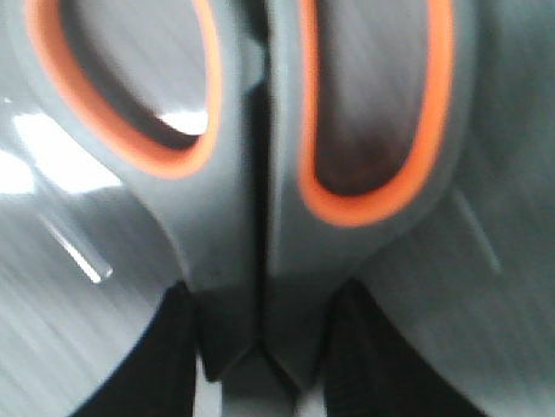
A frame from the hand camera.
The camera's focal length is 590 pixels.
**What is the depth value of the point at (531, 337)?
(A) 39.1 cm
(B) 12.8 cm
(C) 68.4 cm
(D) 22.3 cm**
(B)

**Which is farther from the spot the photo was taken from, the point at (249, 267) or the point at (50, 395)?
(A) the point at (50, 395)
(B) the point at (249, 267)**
(A)

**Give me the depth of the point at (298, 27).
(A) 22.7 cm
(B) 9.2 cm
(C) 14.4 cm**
(B)

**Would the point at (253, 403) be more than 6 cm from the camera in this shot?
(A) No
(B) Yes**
(B)

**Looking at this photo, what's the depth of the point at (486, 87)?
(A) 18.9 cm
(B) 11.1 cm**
(B)

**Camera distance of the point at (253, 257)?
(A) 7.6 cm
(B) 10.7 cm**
(B)

